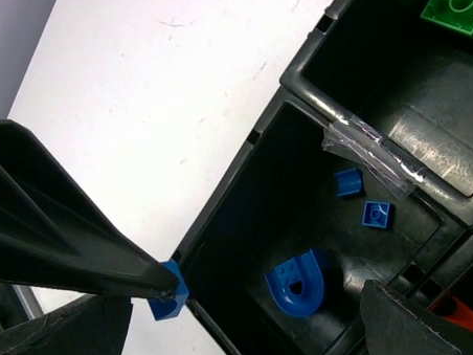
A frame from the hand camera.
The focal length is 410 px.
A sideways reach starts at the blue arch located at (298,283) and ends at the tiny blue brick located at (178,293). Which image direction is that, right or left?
Left.
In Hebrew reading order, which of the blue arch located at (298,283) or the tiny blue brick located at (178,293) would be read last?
The tiny blue brick.
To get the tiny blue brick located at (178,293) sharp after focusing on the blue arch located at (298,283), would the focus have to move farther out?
No.
